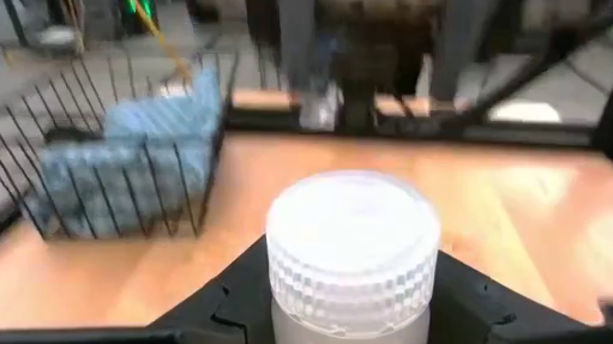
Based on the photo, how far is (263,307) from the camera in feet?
0.23

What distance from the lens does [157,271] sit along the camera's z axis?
357 mm

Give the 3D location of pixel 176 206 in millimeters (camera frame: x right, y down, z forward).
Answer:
(-128, 34, 381)

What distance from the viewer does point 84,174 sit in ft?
1.13

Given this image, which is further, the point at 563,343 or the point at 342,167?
the point at 342,167

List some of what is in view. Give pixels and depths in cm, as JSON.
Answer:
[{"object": "white round vial", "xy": [353, 271], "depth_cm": 6.3}]

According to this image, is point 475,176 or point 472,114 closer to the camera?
point 475,176

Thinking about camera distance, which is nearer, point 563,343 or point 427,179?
point 563,343

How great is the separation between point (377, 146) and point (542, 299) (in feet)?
0.96

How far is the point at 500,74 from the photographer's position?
52.4cm

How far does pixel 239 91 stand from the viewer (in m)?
0.71

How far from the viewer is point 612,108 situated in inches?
20.75

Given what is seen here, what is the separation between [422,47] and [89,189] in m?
0.32

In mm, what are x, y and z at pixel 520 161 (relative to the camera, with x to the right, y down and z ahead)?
(294, -15, 536)

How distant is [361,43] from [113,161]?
0.25 m

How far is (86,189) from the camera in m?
0.35

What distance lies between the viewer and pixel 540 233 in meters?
0.41

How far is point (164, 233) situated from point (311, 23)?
1.056 ft
